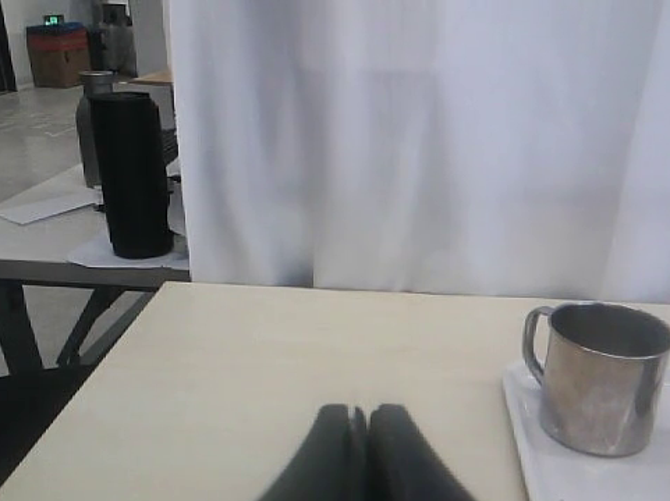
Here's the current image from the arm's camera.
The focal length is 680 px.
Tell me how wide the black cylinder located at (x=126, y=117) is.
About 7.6 cm

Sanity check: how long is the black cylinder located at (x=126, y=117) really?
About 20.0 cm

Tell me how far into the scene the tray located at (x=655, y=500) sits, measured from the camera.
About 46.0 cm

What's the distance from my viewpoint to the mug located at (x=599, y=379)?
About 47.7 cm

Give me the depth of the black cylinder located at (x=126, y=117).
About 80.3 cm

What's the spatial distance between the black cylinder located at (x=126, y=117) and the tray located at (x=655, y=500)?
About 68.0 cm

